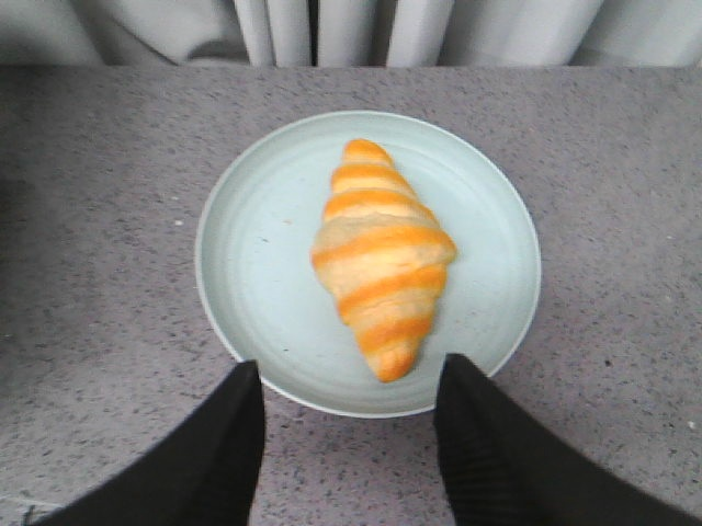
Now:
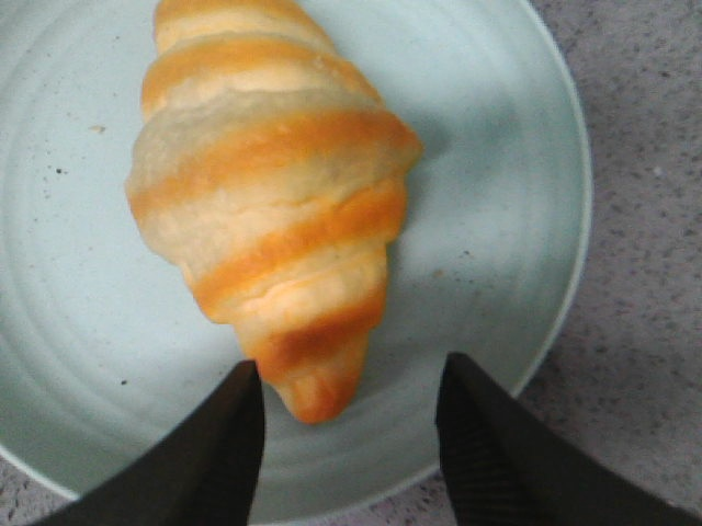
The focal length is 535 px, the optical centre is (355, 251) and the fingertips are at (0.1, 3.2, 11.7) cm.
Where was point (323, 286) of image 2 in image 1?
[405, 307]
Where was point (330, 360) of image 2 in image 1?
[403, 344]
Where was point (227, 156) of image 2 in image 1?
[373, 239]
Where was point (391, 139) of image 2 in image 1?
[445, 244]
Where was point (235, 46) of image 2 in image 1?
[380, 194]
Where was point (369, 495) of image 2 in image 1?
[401, 411]
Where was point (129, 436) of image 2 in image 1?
[288, 375]
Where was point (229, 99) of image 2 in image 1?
[375, 216]
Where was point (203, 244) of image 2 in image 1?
[352, 279]
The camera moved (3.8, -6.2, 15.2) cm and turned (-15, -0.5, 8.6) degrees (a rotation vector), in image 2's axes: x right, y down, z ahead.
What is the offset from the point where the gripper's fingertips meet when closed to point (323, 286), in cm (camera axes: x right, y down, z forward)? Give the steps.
Match in image 1: (405, 307)
Lens distortion: small
Corrected for the turn = (405, 307) rotated by (15, 0.5, -8.6) degrees = (407, 158)
Parallax in y = 158 − 286 = -128 px
Pixels from centre = 158 − 251 = -93 px
Depth = (focal length × move down − pixels from centre × move ahead) ÷ parallax = (535 × (-6.2) − (-93) × 15.2) ÷ (-128) = (-3317 − (-1413.6)) ÷ (-128) = -1903.4 ÷ (-128) = 14.9 cm
Right of the camera = (x − centre x) × depth ÷ focal length = (323 − 355) × 14.9 ÷ 535 = -0.9 cm
Down from the camera = (y − centre y) × depth ÷ focal length = (286 − 251) × 14.9 ÷ 535 = 1.0 cm
Offset = (right, down, depth) − fingertips = (-0.9, 1.0, 14.9) − (0.1, 3.2, 11.7) = (-1.0, -2.2, 3.2) cm
Would closing now pinch that exact spot? no
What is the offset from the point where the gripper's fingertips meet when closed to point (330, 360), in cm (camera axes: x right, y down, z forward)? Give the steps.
Match in image 1: (403, 344)
Lens distortion: small
Corrected for the turn = (403, 344) rotated by (15, 0.5, -8.6) degrees = (410, 195)
Parallax in y = 195 − 360 = -165 px
Pixels from centre = 195 − 251 = -56 px
Depth = (focal length × move down − pixels from centre × move ahead) ÷ parallax = (535 × (-6.2) − (-56) × 15.2) ÷ (-165) = (-3317 − (-851.2)) ÷ (-165) = -2465.8 ÷ (-165) = 14.9 cm
Right of the camera = (x − centre x) × depth ÷ focal length = (330 − 355) × 14.9 ÷ 535 = -0.7 cm
Down from the camera = (y − centre y) × depth ÷ focal length = (360 − 251) × 14.9 ÷ 535 = 3.0 cm
Offset = (right, down, depth) − fingertips = (-0.7, 3.0, 14.9) − (0.1, 3.2, 11.7) = (-0.8, -0.2, 3.2) cm
Would closing now pinch that exact spot? no
